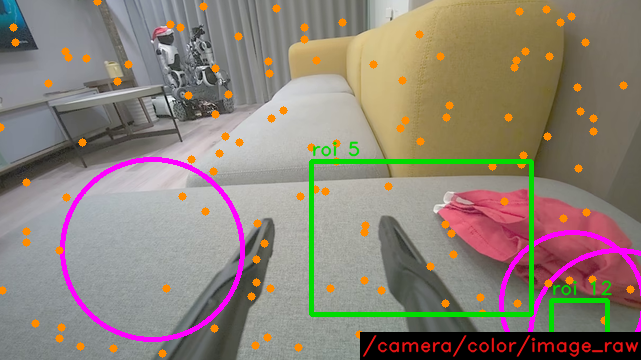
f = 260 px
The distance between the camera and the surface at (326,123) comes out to 930mm.
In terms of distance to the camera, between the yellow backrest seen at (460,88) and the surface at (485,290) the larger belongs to the yellow backrest seen at (460,88).
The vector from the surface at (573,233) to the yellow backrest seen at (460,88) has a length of 388mm.
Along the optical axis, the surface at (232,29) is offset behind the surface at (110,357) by 3314mm.
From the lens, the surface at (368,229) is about 336mm away.
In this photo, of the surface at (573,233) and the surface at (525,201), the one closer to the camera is the surface at (573,233).
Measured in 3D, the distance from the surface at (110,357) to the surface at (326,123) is 826mm.
